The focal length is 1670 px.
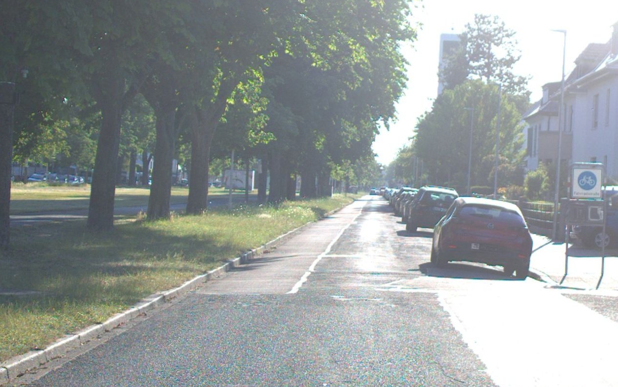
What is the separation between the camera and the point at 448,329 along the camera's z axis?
715 inches

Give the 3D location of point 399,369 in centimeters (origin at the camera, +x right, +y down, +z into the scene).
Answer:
(77, 149, 1424)

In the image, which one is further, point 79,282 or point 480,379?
point 79,282

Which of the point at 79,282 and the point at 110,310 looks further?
the point at 79,282

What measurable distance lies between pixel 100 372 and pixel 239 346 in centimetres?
239

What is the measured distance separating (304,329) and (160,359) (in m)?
3.33

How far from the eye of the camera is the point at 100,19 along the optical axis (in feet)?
80.2

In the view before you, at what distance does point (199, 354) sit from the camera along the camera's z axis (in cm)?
1559

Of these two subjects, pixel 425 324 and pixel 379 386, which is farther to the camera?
pixel 425 324

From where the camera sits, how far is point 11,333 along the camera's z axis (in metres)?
15.0

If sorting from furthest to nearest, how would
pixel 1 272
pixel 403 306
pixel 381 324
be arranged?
pixel 1 272, pixel 403 306, pixel 381 324

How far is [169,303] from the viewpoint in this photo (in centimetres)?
2139

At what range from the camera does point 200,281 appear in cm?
2549

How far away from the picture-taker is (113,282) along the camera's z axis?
22767mm

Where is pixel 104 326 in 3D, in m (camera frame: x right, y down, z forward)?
(-2.09, 1.35, 17.01)

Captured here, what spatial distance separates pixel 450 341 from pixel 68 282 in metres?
7.26

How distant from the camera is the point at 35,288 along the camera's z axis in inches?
842

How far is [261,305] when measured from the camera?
22200mm

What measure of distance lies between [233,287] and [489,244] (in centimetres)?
725

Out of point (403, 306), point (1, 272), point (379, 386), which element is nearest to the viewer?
point (379, 386)

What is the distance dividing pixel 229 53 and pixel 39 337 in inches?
1001

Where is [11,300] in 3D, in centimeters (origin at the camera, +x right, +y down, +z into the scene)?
(-333, 119, 1873)

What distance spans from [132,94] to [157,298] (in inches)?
582
